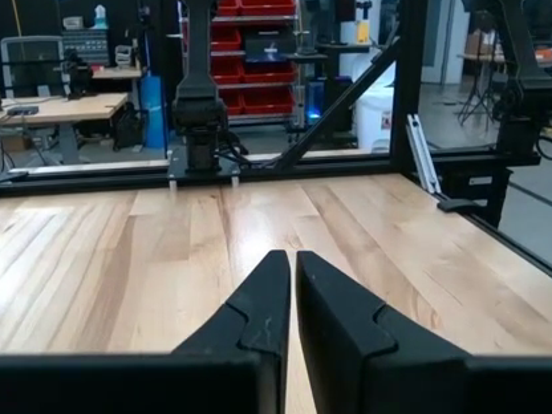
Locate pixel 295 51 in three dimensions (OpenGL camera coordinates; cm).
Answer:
(20.4, 170.7, -468.2)

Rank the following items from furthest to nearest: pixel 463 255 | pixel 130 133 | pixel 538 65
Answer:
pixel 130 133
pixel 538 65
pixel 463 255

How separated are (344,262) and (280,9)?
4696mm

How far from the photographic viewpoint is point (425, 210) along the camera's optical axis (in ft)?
2.114

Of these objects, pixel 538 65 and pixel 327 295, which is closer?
pixel 327 295

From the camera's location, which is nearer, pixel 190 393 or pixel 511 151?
pixel 190 393

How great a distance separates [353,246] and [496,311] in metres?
0.174

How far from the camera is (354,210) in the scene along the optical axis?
645 mm

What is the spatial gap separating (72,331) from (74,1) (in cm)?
519.3

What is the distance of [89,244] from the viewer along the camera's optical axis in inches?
21.29

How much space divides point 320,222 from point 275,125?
457.4 cm

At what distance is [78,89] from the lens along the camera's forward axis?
8.222ft

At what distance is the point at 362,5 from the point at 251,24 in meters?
1.233

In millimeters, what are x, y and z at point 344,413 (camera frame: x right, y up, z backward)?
(11, -33, -70)

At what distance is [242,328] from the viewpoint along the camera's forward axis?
0.067 metres

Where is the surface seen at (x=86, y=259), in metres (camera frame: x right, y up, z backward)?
(-0.227, -0.063, -0.503)

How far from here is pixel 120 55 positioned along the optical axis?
4617 mm

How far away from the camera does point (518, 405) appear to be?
0.037 m

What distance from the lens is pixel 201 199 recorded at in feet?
2.260

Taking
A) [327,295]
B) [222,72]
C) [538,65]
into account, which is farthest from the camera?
[222,72]

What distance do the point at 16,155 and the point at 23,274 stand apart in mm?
3397

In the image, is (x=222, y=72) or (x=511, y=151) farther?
(x=222, y=72)

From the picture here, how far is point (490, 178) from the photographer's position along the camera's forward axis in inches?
33.07
